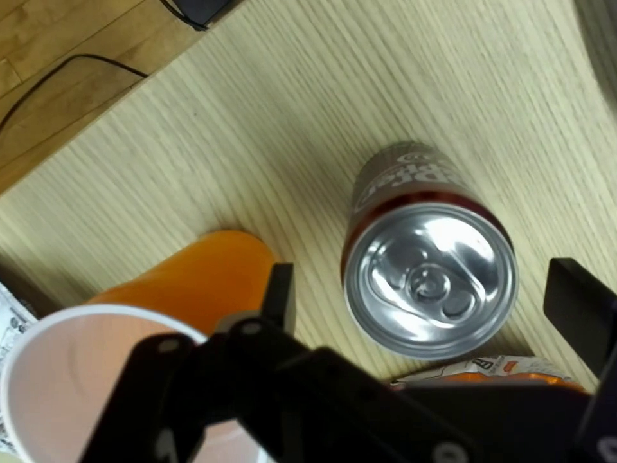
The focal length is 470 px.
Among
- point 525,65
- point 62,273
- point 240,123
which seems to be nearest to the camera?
point 525,65

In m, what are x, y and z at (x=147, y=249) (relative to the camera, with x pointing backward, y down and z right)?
(-0.274, 0.010, -0.092)

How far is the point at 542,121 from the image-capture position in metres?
0.221

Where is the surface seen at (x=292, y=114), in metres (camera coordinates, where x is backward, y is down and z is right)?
(-0.237, -0.059, -0.008)

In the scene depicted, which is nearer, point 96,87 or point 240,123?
point 240,123

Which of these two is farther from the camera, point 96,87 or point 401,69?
point 96,87

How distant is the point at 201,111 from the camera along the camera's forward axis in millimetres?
243

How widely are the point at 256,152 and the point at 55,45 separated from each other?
0.950 meters

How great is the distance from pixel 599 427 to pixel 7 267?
12.38 inches

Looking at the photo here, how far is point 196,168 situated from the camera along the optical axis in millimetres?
254

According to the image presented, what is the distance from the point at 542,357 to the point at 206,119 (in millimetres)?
228

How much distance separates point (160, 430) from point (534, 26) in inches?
8.66

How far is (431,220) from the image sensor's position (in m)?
0.138

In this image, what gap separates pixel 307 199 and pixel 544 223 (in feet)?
0.407

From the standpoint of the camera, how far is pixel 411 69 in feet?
0.727

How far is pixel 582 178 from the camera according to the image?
227 mm

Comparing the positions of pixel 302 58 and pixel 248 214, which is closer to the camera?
pixel 302 58

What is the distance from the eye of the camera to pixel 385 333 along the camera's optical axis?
0.154 meters

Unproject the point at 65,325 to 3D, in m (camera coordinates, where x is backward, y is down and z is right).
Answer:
(-0.160, 0.031, -0.080)

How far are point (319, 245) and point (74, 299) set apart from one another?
0.155m

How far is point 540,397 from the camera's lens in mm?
88

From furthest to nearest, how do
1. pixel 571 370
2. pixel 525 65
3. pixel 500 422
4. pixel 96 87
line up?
1. pixel 96 87
2. pixel 571 370
3. pixel 525 65
4. pixel 500 422

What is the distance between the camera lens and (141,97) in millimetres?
245
